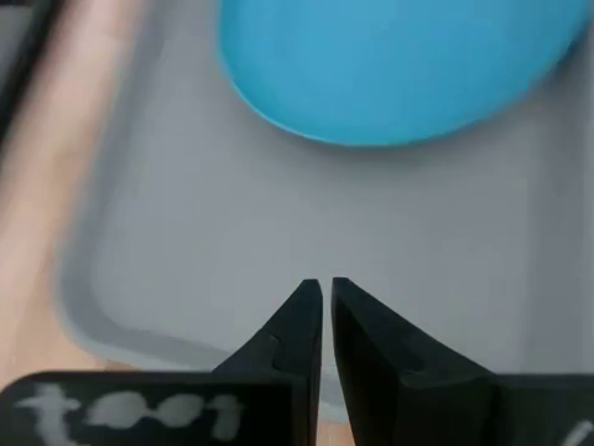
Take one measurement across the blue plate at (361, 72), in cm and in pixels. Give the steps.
Physical size ≈ 21.7 cm
Opposite edges: (228, 73), (546, 73)
Apparent size = 546 - 228 = 318 px
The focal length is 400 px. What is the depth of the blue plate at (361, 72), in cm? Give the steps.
Distance from the camera = focal length · physical size / apparent size = 400 · 21.7 / 318 = 27.3 cm
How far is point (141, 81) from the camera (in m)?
0.37
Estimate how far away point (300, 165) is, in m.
0.29
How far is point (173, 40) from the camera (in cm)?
37.3
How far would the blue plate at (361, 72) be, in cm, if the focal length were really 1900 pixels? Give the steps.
Distance from the camera = focal length · physical size / apparent size = 1900 · 21.7 / 318 = 129.7 cm
